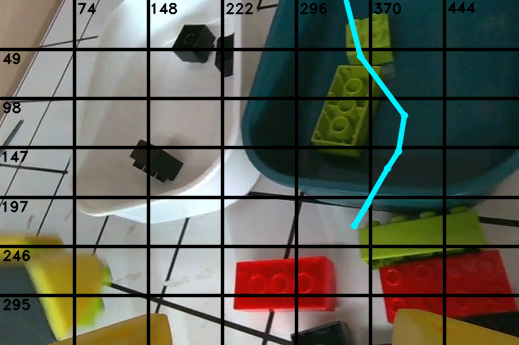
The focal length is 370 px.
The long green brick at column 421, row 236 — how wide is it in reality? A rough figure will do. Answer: 1 inch
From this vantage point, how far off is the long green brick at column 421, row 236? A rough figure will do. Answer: 8 inches
